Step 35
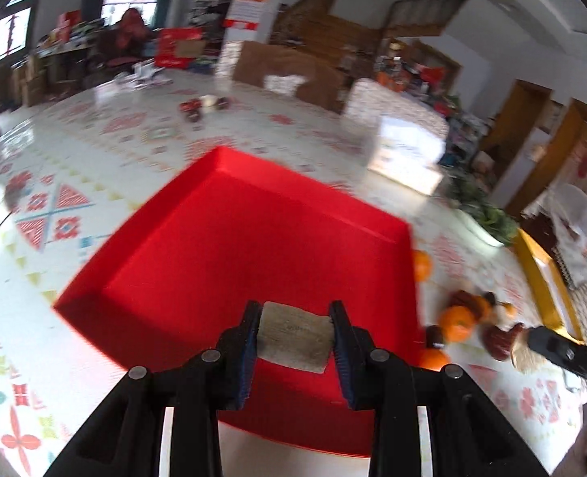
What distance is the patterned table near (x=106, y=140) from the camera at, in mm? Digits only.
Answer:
269
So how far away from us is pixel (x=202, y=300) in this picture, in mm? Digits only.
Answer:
167
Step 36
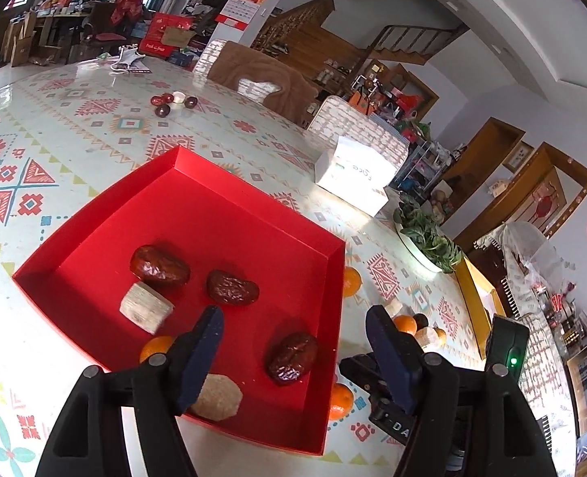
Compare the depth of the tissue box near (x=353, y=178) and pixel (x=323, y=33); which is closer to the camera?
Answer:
tissue box near (x=353, y=178)
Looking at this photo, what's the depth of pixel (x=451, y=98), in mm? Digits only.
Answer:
3588
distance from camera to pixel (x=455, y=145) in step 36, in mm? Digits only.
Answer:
3504
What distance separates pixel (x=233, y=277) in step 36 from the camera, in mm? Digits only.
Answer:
196
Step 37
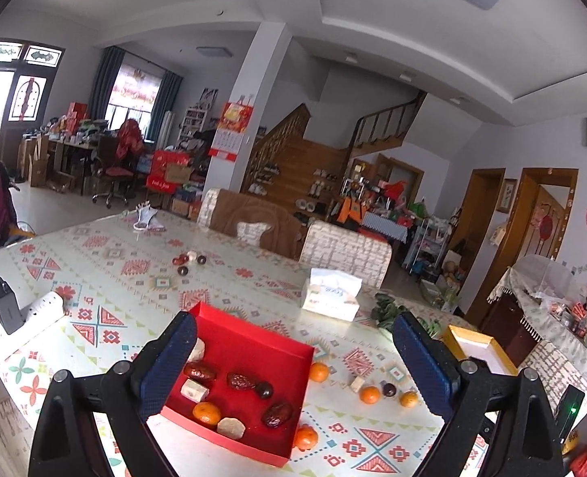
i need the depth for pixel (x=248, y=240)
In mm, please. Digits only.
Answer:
1107
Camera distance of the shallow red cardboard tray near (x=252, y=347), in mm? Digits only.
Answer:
421
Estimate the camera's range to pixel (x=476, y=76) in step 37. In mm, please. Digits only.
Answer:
1784
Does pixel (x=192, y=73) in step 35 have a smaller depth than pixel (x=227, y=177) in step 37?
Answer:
yes
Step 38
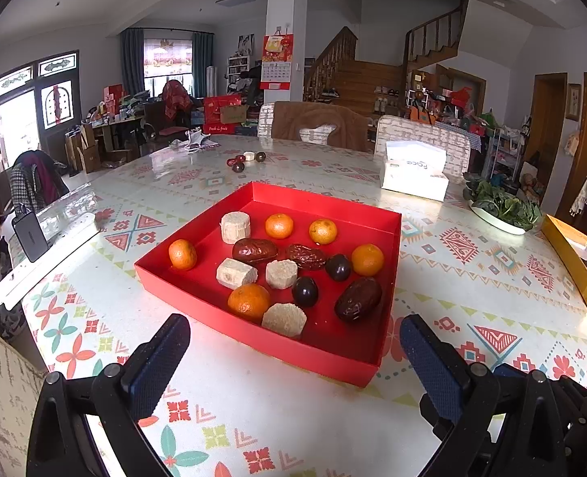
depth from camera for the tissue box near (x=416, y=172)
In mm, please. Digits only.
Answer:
441
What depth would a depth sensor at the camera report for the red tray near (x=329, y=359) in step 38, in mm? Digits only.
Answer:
150
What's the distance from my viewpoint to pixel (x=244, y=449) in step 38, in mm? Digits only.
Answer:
118
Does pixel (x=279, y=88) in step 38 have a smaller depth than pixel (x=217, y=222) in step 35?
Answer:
no
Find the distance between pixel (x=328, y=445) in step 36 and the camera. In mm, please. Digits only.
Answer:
153
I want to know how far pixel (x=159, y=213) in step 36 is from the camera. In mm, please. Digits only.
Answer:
223
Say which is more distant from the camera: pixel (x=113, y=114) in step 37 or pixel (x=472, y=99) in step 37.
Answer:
pixel (x=113, y=114) in step 37
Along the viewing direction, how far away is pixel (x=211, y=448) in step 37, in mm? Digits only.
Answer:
211
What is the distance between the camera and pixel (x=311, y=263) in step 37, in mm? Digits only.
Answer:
1121
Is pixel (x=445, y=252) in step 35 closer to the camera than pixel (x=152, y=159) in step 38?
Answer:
yes
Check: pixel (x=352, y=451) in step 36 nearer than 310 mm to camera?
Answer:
yes
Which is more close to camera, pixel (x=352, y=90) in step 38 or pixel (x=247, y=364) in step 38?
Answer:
pixel (x=247, y=364) in step 38
